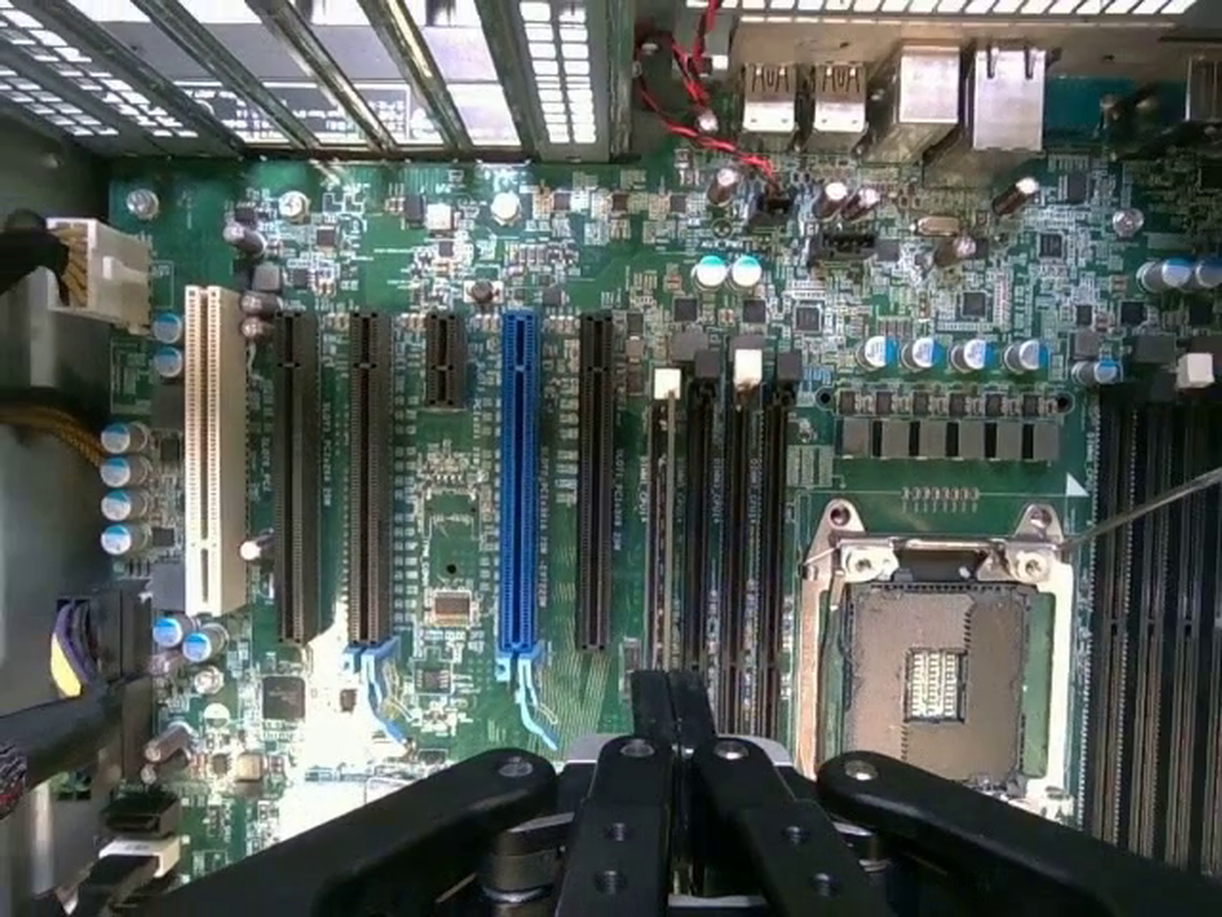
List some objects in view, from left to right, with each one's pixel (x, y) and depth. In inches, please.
white power connector: [115, 270]; 7.4 in
red wire: [690, 63]; 7.0 in
green motherboard: [884, 350]; 7.9 in

